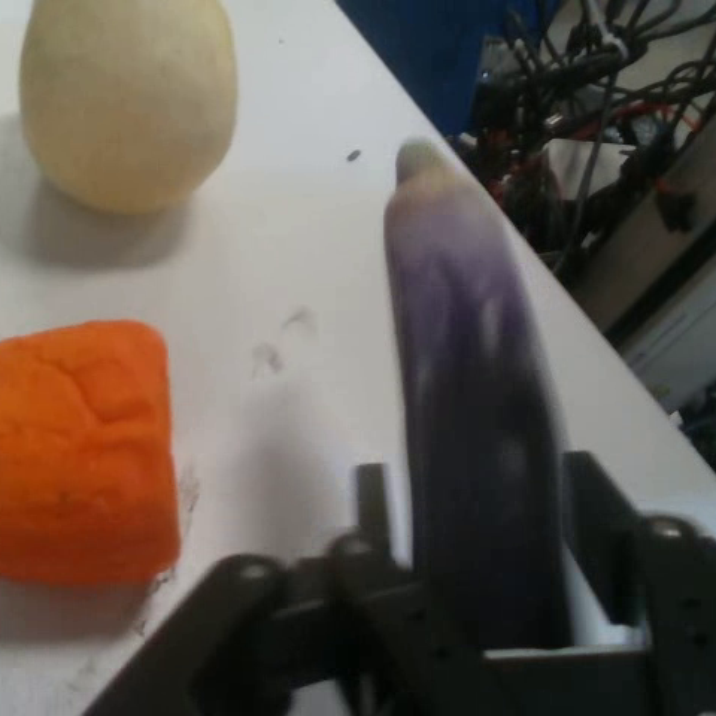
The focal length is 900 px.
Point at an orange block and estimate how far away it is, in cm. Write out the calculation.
Location: (64, 458)
Endpoints: (56, 330), (73, 583)
Apparent size = sqrt((73 - 56)^2 + (583 - 330)^2) = 254 px
Actual size: about 5.9 cm
Depth = focal length * actual size / apparent size = 900 * 5.9 / 254 = 20.9 cm
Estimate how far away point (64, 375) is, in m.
0.204
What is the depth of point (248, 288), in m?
0.301
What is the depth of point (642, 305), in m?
0.588
